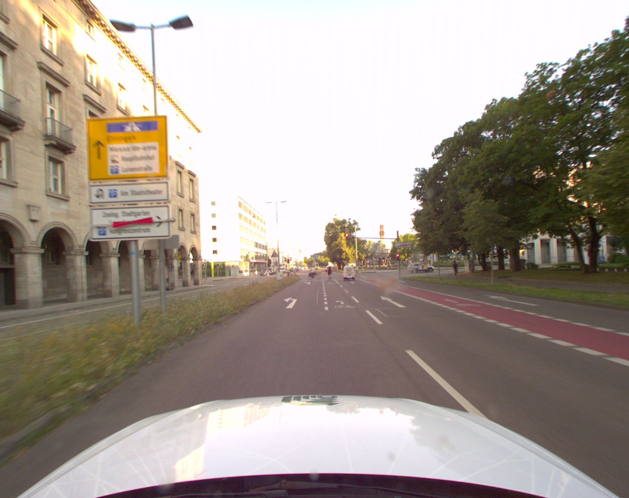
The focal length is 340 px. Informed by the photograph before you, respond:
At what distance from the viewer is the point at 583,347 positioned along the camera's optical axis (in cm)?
628

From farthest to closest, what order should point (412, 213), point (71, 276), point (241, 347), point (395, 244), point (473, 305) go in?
point (395, 244) > point (412, 213) > point (71, 276) > point (473, 305) > point (241, 347)

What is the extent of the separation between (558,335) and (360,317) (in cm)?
482

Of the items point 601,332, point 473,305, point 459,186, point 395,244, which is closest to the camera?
point 601,332

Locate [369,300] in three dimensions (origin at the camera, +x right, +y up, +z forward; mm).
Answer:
(2493, -2352, 15626)

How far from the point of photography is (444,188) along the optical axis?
34456 mm

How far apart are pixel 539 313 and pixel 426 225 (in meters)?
22.9

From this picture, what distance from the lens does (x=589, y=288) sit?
17.9 metres

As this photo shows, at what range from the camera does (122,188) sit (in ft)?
26.7

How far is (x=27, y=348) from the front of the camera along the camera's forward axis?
163 inches

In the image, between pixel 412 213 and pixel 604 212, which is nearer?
pixel 604 212

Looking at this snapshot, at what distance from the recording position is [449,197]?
107 ft

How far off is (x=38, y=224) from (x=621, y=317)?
25859 millimetres

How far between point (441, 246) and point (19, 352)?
3225 centimetres

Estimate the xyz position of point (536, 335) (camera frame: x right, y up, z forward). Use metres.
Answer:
(4.77, -1.85, 7.40)

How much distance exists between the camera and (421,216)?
111ft

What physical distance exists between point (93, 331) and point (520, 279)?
28114 mm

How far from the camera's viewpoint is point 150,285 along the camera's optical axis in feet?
122

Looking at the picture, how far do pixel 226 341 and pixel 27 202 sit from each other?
708 inches

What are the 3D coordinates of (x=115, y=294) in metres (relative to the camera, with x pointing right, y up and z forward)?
(-15.10, -3.44, 25.29)

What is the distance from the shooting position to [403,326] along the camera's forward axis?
867 cm

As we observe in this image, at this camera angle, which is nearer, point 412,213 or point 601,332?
point 601,332

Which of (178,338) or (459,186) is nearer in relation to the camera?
(178,338)
